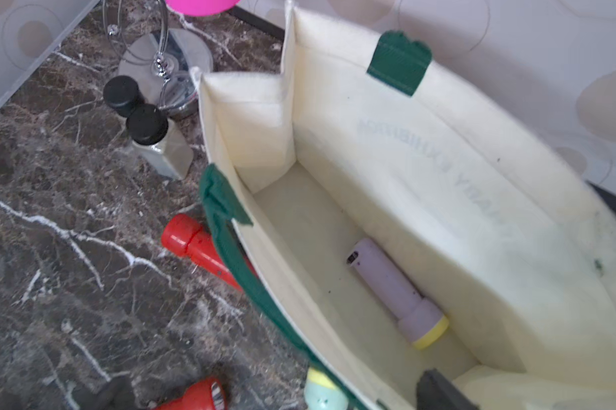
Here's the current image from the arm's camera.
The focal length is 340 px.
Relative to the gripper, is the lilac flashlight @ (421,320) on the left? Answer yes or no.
No.

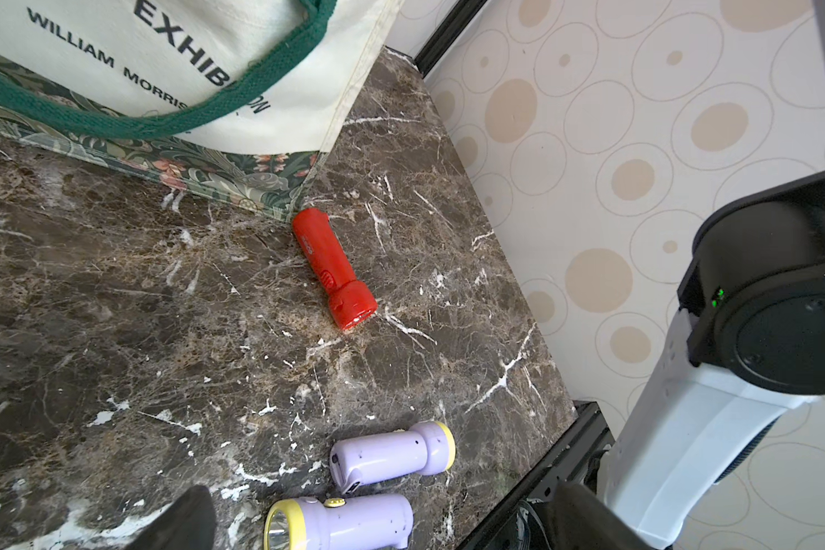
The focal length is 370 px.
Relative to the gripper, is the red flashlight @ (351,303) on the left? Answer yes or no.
Yes.

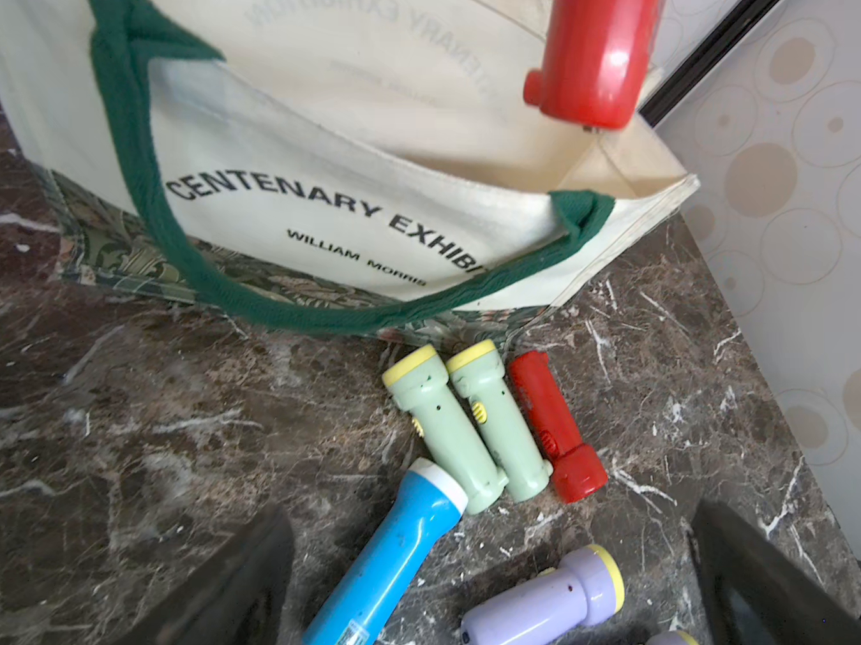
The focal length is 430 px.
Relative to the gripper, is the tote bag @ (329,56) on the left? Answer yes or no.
Yes.

